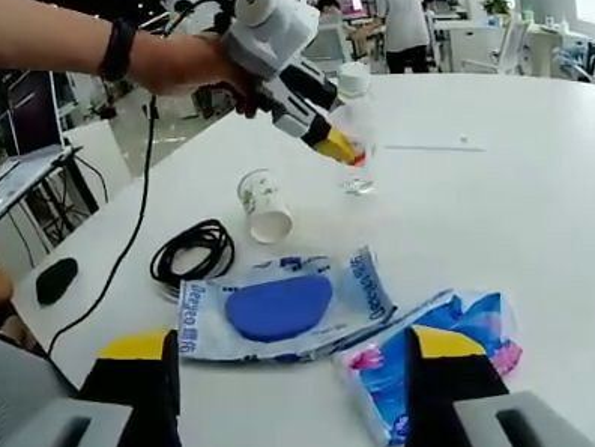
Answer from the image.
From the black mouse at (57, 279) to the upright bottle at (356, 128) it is 19.5 inches.
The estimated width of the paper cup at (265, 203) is 1.9 inches.
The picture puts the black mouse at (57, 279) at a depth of 15.9 inches.
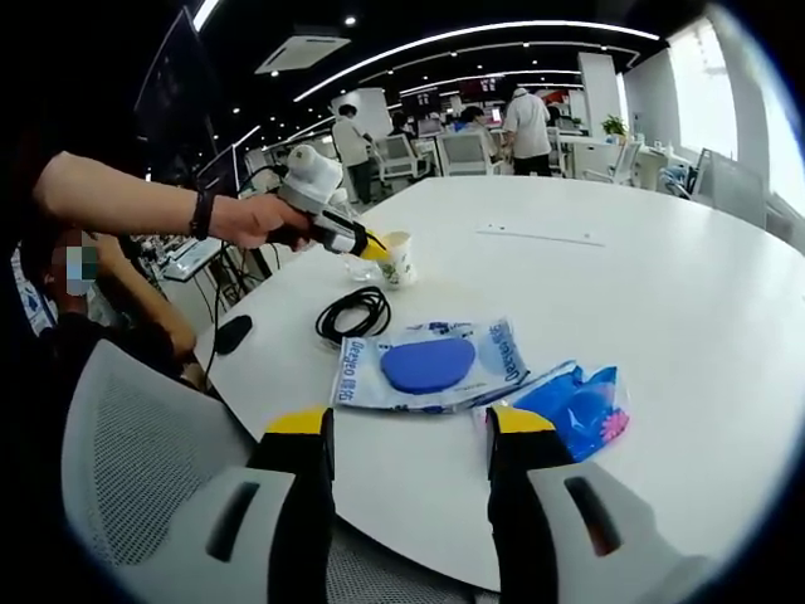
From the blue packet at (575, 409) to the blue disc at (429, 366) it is 6.4 inches.
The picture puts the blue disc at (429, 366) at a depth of 11.3 inches.
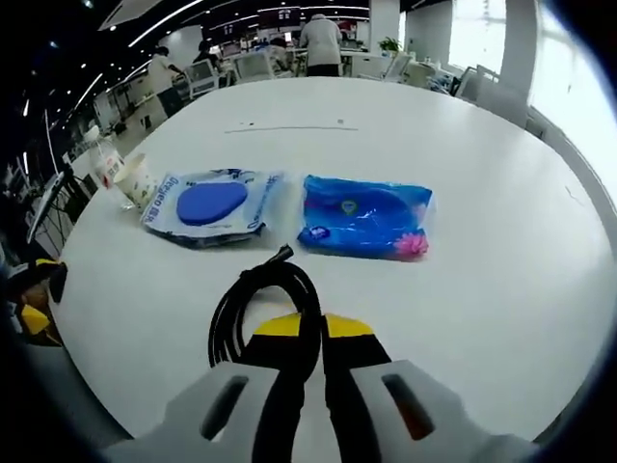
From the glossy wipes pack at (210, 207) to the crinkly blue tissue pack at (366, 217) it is 7.1 inches.
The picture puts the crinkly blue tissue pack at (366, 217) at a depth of 7.8 inches.
